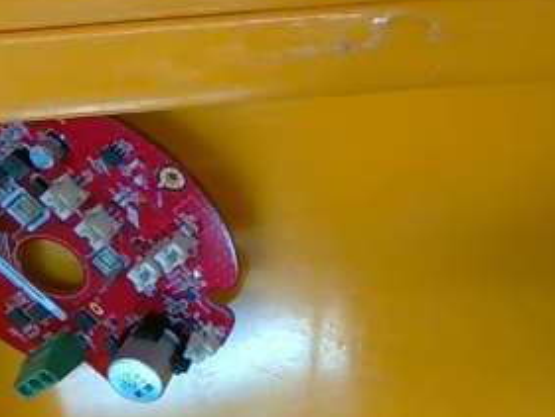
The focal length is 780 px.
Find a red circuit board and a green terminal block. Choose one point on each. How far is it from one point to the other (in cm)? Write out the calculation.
Red circuit board: at (143, 198), depth ~ 19.3 cm
Green terminal block: at (54, 360), depth ~ 21.4 cm
Difference across the image ~ 5.5 cm
Depth difference = 21.4 - 19.3 = 2.1 cm
Total distance = sqrt(difference across the image**2 + depth difference**2) = sqrt(5.5**2 + 2.1**2) = 5.9 cm
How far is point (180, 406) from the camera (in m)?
0.243
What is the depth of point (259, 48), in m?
0.123
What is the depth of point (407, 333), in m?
0.229
